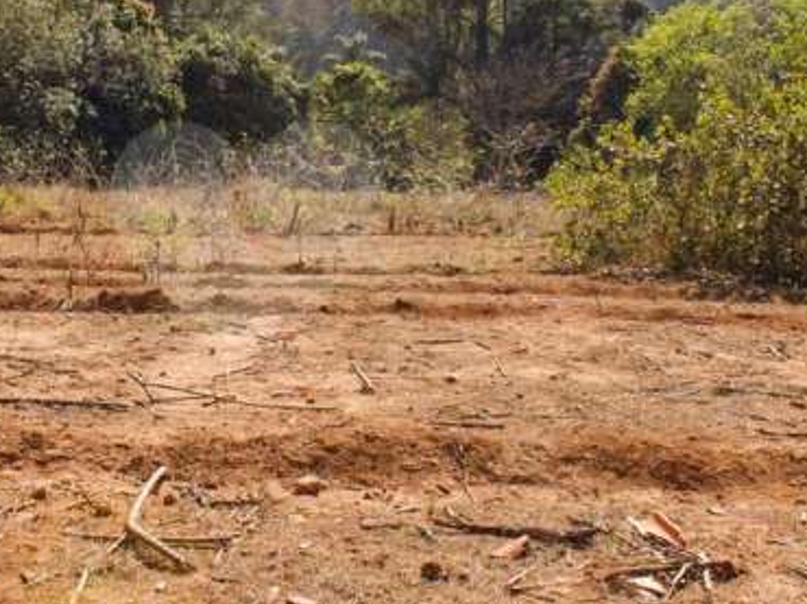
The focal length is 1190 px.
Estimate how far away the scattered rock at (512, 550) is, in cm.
404.7
